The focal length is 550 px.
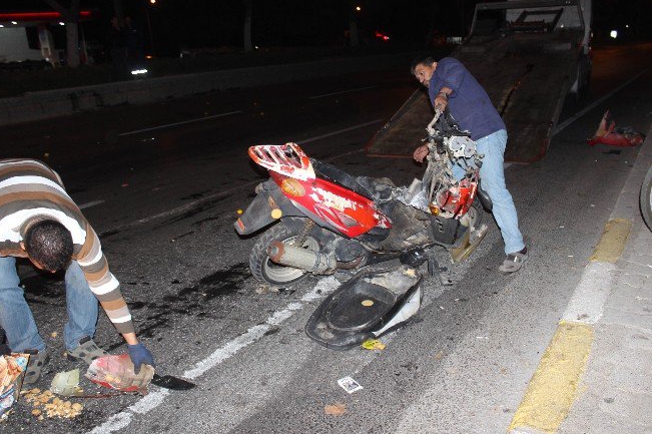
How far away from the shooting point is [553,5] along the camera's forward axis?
1422 centimetres

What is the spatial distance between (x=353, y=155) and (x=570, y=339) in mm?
6160

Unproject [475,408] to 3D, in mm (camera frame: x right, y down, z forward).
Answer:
(862, 1106, 3165)

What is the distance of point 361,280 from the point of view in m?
4.50

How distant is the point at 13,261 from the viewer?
364cm

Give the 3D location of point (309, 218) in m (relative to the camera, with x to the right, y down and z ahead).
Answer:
(-0.13, 0.01, 4.43)

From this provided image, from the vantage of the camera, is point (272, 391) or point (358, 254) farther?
point (358, 254)

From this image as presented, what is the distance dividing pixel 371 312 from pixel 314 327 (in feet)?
1.49

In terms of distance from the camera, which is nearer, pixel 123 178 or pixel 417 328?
pixel 417 328

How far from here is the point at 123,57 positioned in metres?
19.4

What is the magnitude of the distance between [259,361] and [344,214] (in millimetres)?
1345

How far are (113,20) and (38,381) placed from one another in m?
17.3

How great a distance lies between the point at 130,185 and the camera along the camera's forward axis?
820 cm

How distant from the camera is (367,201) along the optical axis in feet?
15.2

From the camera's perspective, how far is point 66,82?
17.8 metres

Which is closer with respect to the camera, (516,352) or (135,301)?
(516,352)

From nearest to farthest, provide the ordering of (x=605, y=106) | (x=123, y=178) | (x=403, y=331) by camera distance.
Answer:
(x=403, y=331)
(x=123, y=178)
(x=605, y=106)

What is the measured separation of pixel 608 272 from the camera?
15.2 feet

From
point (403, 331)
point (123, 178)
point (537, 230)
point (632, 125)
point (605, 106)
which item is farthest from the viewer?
point (605, 106)

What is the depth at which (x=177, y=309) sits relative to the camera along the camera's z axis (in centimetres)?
454

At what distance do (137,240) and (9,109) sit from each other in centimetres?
1170

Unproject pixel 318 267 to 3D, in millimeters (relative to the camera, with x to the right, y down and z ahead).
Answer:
(-57, 407, 4457)

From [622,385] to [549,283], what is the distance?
57.1 inches
